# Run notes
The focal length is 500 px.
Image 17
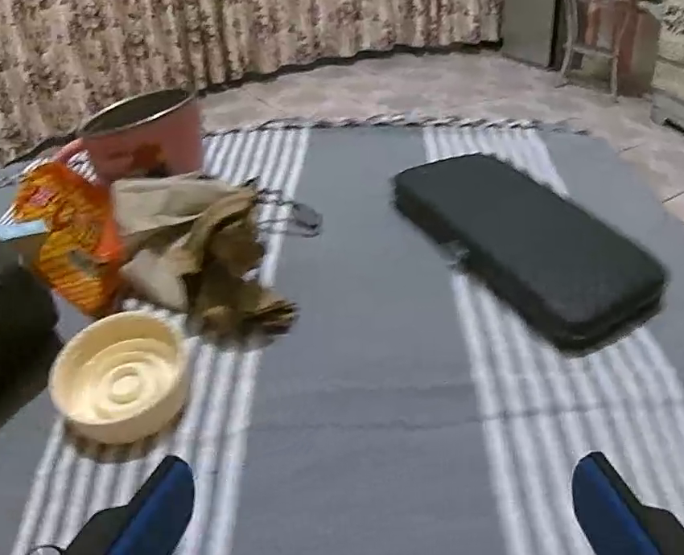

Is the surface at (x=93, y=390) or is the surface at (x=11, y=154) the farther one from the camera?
The surface at (x=11, y=154)
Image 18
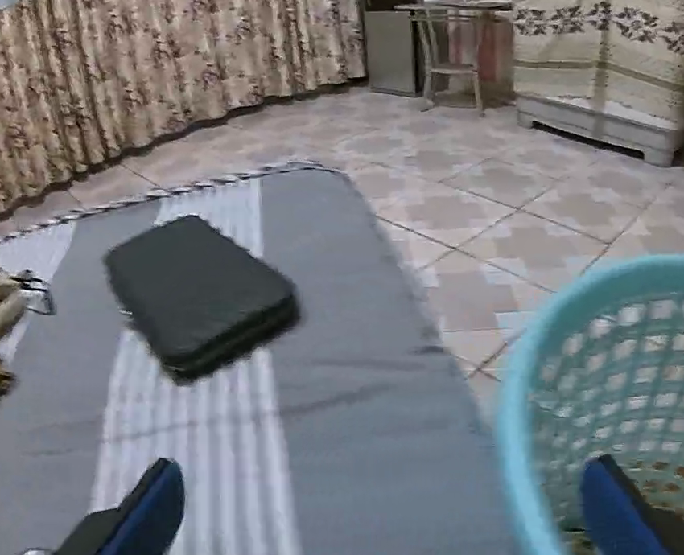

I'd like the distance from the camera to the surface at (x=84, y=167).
2148mm
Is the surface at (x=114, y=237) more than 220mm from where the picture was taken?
Yep
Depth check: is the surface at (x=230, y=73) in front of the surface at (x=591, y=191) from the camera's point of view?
Nope
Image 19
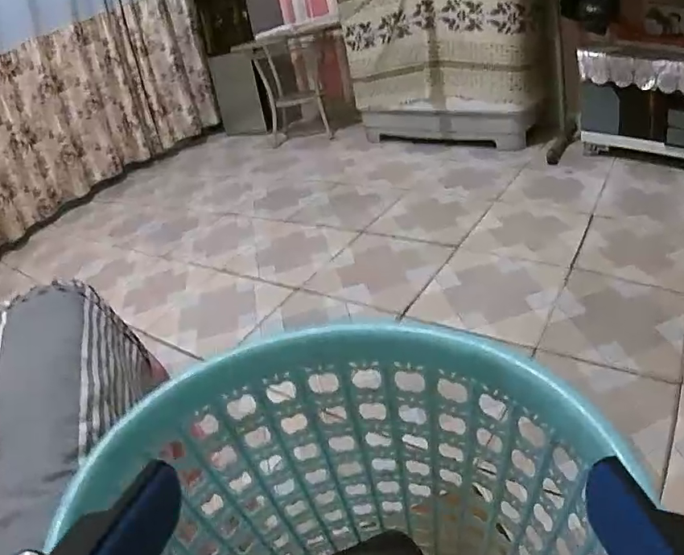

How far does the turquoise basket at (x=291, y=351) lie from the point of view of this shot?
251mm
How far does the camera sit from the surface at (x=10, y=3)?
1779mm
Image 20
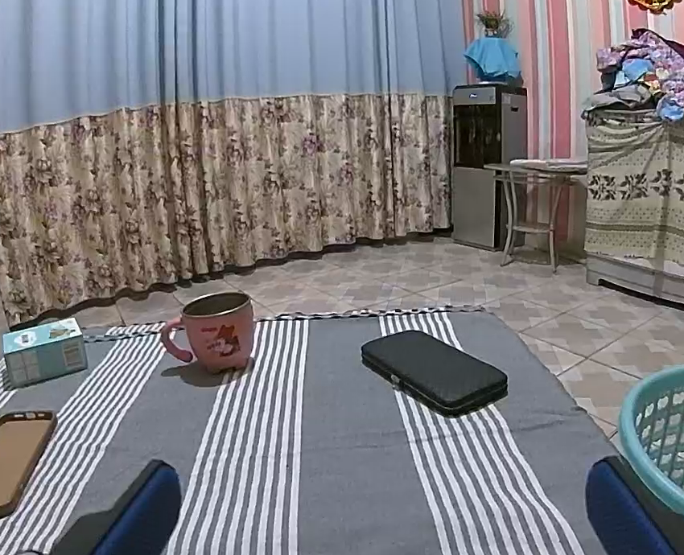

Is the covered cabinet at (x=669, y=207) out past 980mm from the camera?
Yep
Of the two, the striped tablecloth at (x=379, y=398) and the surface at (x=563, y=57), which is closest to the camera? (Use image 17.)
The striped tablecloth at (x=379, y=398)
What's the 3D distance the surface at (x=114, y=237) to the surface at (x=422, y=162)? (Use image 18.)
1485mm
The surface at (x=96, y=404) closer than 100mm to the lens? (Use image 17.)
Nope
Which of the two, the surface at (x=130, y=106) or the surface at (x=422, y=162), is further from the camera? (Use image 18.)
The surface at (x=130, y=106)
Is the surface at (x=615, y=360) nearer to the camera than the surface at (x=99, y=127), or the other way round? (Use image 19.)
The surface at (x=615, y=360)
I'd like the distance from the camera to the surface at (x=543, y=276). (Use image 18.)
1091mm
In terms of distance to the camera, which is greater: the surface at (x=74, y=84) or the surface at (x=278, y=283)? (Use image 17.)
The surface at (x=74, y=84)
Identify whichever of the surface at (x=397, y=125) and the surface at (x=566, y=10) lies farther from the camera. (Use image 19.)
The surface at (x=397, y=125)
